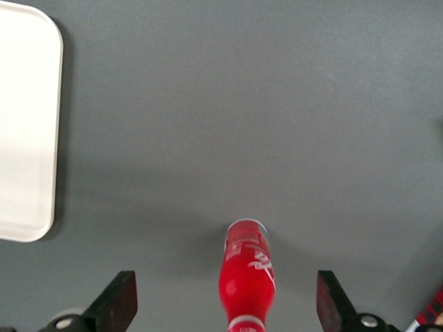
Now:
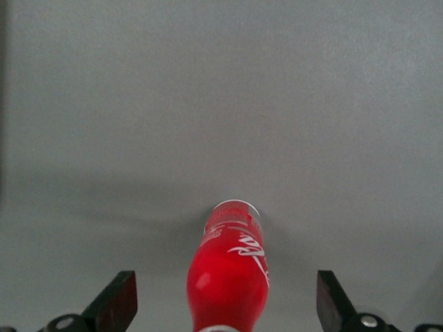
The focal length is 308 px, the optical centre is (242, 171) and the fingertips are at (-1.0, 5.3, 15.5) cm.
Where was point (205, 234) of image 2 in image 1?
[228, 248]
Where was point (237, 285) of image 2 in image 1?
[254, 289]
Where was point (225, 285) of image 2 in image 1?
[246, 290]
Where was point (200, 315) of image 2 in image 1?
[231, 310]
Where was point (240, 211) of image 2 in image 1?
[252, 230]
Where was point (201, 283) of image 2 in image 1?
[230, 288]
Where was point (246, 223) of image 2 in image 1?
[257, 240]
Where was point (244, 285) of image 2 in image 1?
[259, 289]
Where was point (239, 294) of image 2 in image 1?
[256, 295]
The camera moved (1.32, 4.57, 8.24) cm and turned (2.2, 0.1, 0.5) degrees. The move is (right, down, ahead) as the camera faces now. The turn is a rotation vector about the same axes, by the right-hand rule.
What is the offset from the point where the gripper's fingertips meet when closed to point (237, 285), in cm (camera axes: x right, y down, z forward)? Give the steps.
Same point in image 1: (254, 289)
Lens distortion: small
Without the rotation = (254, 289) rotated by (-2.2, -0.1, -0.5) degrees = (255, 303)
Parallax in x = 255 - 237 = 18 px
Pixels from centre = 255 - 242 = 13 px
Depth = (focal length * move right - pixels from centre * move ahead) / parallax = (308 * 1.32 - 13 * 8.24) / 18 = (406.56 - 107.12) / 18 = 299.44 / 18 = 16.6 cm
Right of the camera = (x - centre x) * depth / focal length = (237 - 242) * 16.6 / 308 = -0.3 cm
Down from the camera = (y - centre y) * depth / focal length = (285 - 171) * 16.6 / 308 = 6.1 cm
From the fingertips = (right, down, depth) - fingertips = (-0.3, 6.1, 16.6) - (-1.0, 5.3, 15.5) = (0.7, 0.8, 1.1) cm
Is that point where the fingertips would close? maybe
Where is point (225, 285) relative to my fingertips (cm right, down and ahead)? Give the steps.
Same point in image 1: (246, 290)
Lens distortion: small
Without the rotation = (246, 290) rotated by (-2.2, -0.1, -0.5) degrees = (247, 304)
Parallax in x = 247 - 225 = 22 px
Pixels from centre = 247 - 242 = 5 px
Depth = (focal length * move right - pixels from centre * move ahead) / parallax = (308 * 1.32 - 5 * 8.24) / 22 = (406.56 - 41.2) / 22 = 365.36 / 22 = 16.6 cm
Right of the camera = (x - centre x) * depth / focal length = (225 - 242) * 16.6 / 308 = -0.9 cm
Down from the camera = (y - centre y) * depth / focal length = (285 - 171) * 16.6 / 308 = 6.1 cm
From the fingertips = (right, down, depth) - fingertips = (-0.9, 6.1, 16.6) - (-1.0, 5.3, 15.5) = (0.1, 0.8, 1.1) cm
Is that point where the fingertips would close? maybe
